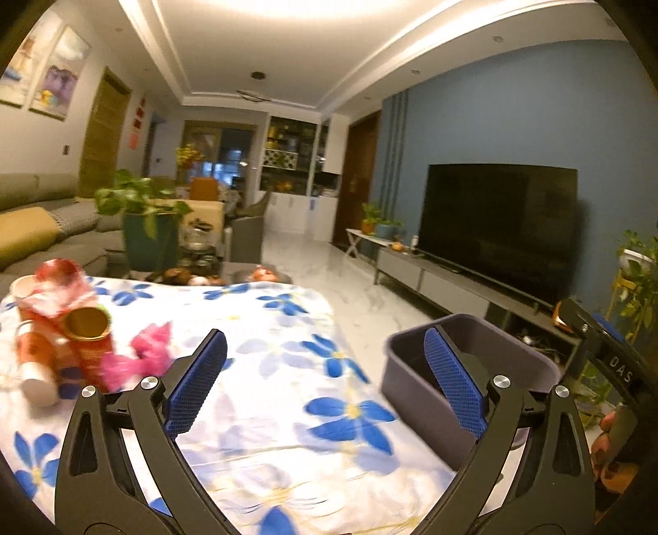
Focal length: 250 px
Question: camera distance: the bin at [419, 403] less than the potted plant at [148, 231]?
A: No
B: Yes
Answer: B

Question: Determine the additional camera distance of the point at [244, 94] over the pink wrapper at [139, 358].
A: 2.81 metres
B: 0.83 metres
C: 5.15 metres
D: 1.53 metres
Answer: A

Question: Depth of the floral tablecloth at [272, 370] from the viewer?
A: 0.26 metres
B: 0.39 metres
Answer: A

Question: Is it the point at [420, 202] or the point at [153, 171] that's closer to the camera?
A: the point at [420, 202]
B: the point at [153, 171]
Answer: A

